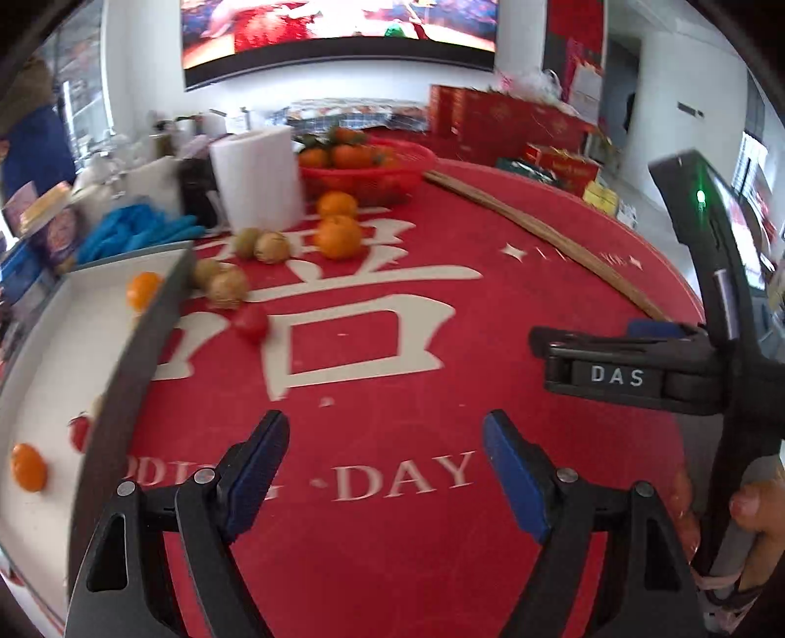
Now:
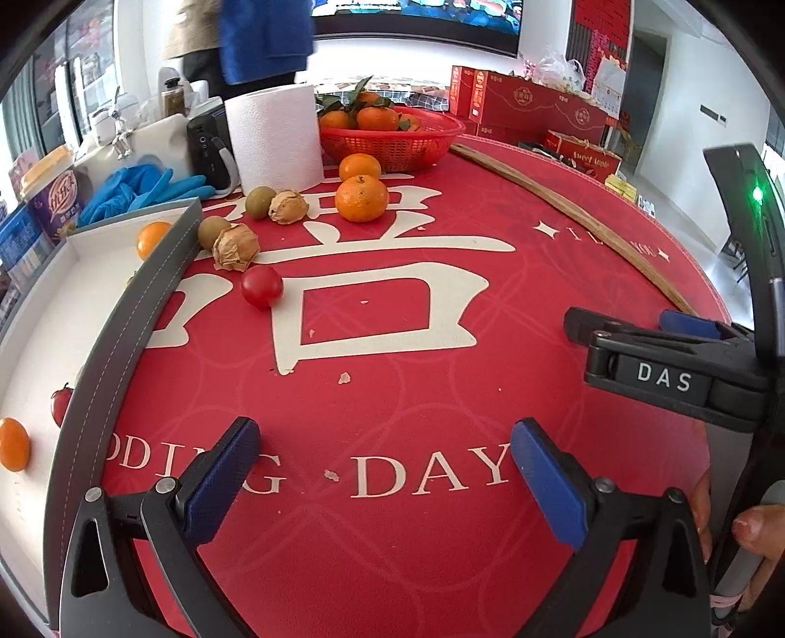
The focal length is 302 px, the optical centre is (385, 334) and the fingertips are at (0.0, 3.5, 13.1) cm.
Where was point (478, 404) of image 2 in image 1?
[443, 418]
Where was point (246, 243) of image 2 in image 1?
[236, 284]
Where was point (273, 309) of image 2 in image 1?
[263, 344]
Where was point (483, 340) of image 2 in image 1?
[449, 363]
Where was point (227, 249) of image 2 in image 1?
[219, 291]
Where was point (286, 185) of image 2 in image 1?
[271, 224]
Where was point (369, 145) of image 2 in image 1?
[344, 182]
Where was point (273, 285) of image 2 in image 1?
[262, 321]
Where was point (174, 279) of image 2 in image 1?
[175, 316]
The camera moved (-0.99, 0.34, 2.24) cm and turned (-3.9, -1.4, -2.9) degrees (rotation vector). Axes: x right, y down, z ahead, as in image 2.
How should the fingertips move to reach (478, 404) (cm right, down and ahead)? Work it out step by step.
In image 1: (443, 418)
Lens distortion: too large to triangulate
Depth by eye ≈ 12.5 cm
Right of the camera ≈ 4.0 cm
Down from the camera ≈ 3.0 cm
Offset = (right, down, depth) - fingertips = (4.0, 3.0, 12.5) - (0.0, 3.5, 13.1) = (4.0, -0.5, -0.6) cm
Would closing now pinch that exact spot? maybe
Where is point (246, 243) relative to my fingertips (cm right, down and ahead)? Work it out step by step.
In image 1: (236, 284)
Lens distortion: too large to triangulate
Depth by eye ≈ 16.3 cm
Right of the camera ≈ -8.4 cm
Down from the camera ≈ -5.5 cm
Offset = (right, down, depth) - fingertips = (-8.4, -5.5, 16.3) - (0.0, 3.5, 13.1) = (-8.4, -9.0, 3.2) cm
Would closing now pinch that exact spot? no
